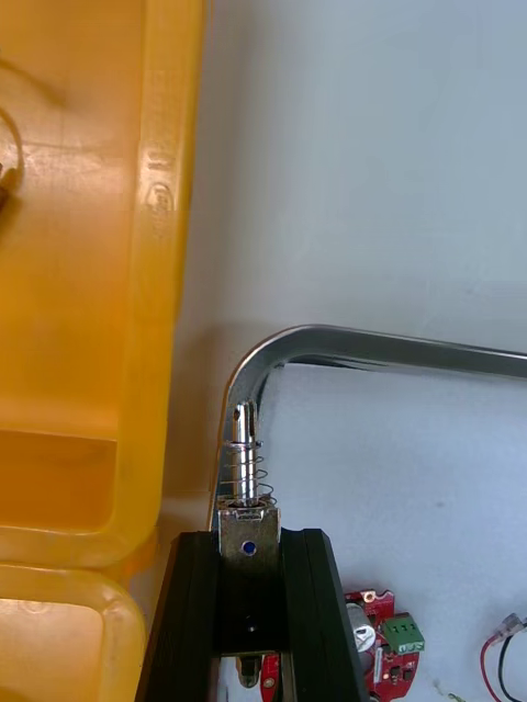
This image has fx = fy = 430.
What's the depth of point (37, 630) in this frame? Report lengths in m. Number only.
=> 0.232
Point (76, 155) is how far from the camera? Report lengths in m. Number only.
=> 0.191
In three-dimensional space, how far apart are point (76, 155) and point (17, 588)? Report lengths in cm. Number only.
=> 17.7
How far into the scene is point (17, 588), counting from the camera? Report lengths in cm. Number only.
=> 15.6
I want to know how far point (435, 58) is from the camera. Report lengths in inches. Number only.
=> 7.6
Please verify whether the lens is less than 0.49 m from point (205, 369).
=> yes
